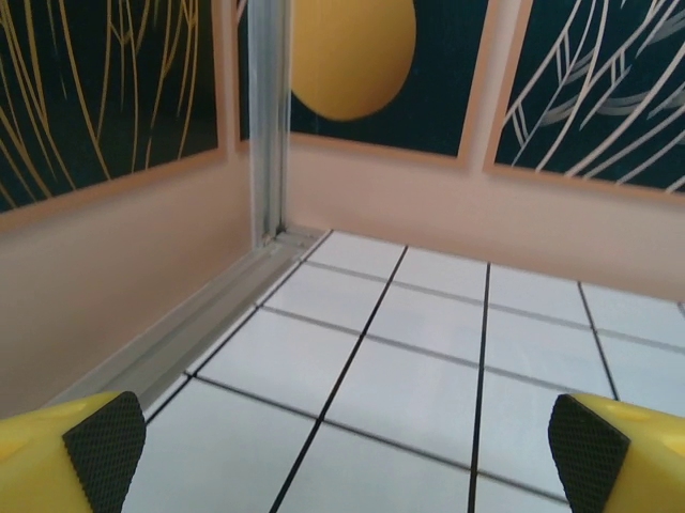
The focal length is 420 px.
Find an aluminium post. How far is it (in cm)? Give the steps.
Location: (269, 119)
Edge pixels: (249, 125), (289, 125)
Apparent span = 289 - 249 = 40 px
Actual span: about 5.2 cm
Depth = focal length * actual span / apparent span = 420 * 5.2 / 40 = 54.6 cm
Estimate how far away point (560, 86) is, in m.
0.427
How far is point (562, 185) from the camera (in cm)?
46.5
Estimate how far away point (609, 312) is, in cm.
42.9
